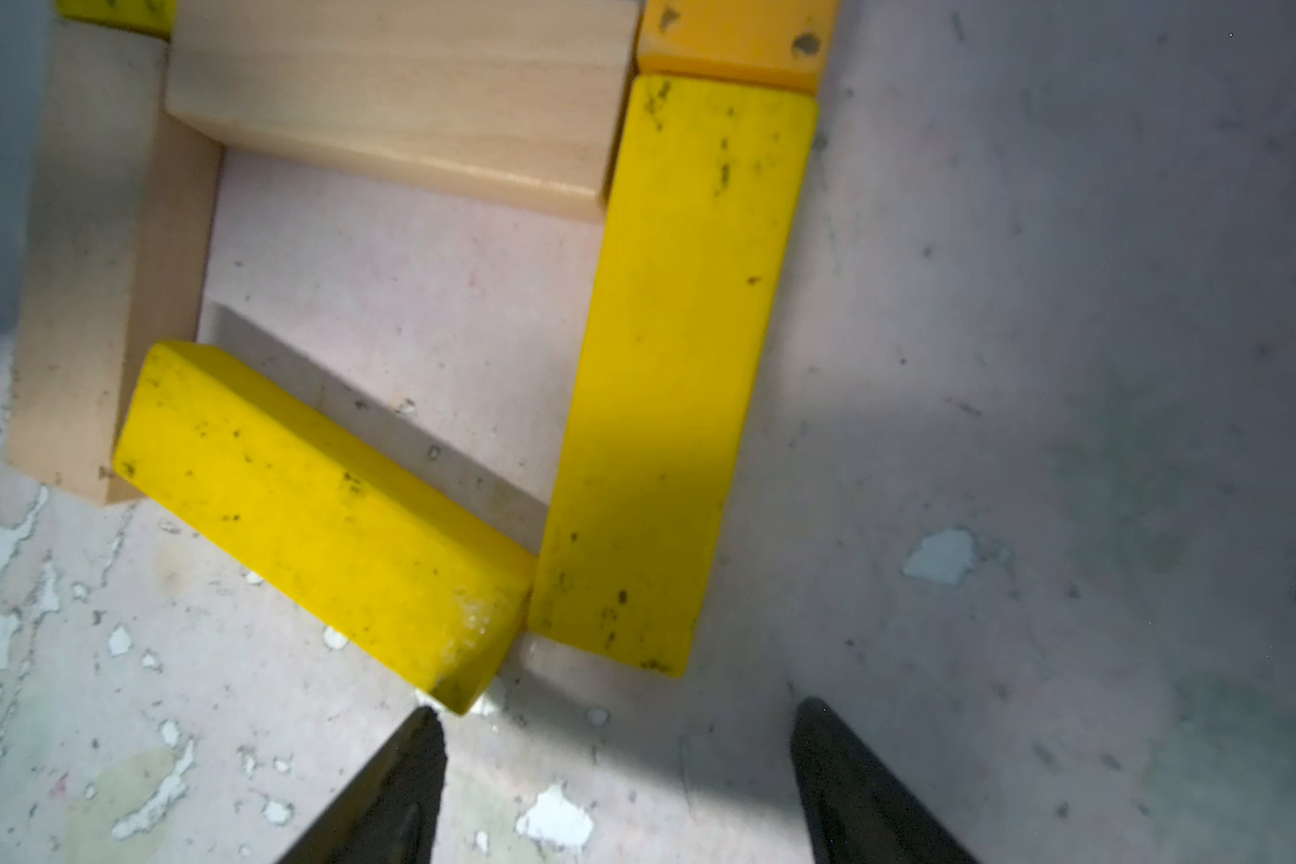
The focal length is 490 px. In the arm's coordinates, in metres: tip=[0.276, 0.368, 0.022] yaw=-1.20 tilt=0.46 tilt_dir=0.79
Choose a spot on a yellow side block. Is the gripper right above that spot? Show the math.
Yellow side block: at (673, 372)
Spot straight below the gripper: (616, 698)
Offset right in the picture ≈ 0.013 m
Offset up in the picture ≈ 0.063 m
Picture right, in the arm's axes = (cos(yaw), sin(yaw)) = (cos(-1.20), sin(-1.20)) = (0.362, -0.932)
Picture up, in the arm's axes = (-sin(yaw), cos(yaw)) = (0.932, 0.362)
Move = offset right × picture right + offset up × picture up = 0.013 × (0.362, -0.932) + 0.063 × (0.932, 0.362) = (0.063, 0.011) m
Target = tip + move = (0.276, 0.368) + (0.063, 0.011) = (0.339, 0.379) m
Distance to move = √(0.063² + 0.011²) = 0.064 m
Lined up (within 0.02 m)? 0.064 ≥ 0.02, so no
